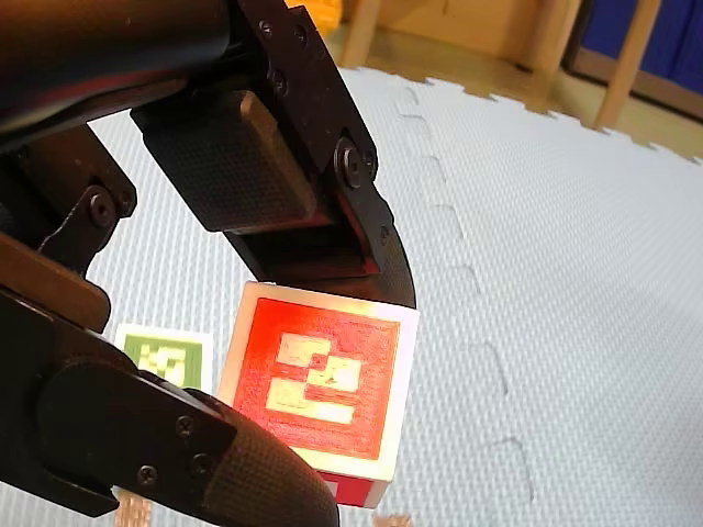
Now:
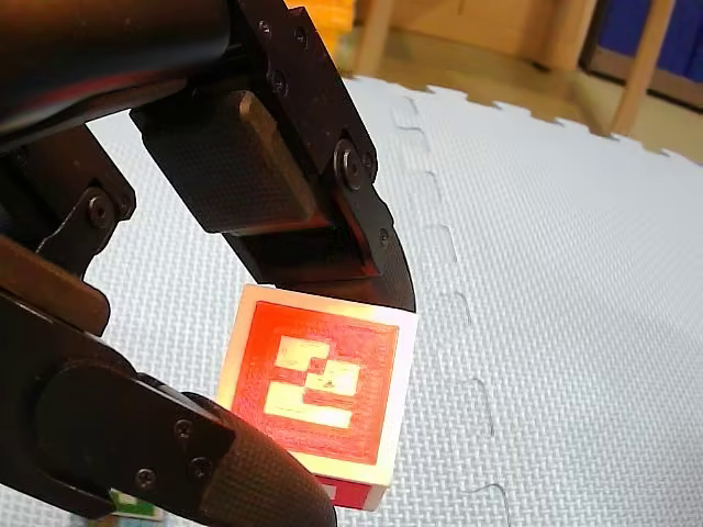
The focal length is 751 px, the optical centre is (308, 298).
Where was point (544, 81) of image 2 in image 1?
[527, 82]
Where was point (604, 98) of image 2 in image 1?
[587, 99]
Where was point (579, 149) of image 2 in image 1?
[572, 139]
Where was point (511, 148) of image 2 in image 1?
[509, 137]
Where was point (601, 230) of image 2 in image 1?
[596, 213]
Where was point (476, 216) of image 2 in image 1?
[479, 198]
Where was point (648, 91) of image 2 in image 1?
[631, 93]
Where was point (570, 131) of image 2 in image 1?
[563, 124]
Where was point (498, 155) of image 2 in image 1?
[496, 142]
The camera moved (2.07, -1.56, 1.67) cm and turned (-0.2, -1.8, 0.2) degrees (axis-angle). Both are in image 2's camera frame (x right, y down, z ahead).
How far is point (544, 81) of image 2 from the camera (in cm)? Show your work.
Match in image 1: (527, 82)
Lens distortion: too large to triangulate
Depth by eye ~ 228.4 cm
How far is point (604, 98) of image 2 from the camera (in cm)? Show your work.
Match in image 1: (587, 99)
Lens distortion: too large to triangulate
Depth by eye ~ 230.5 cm
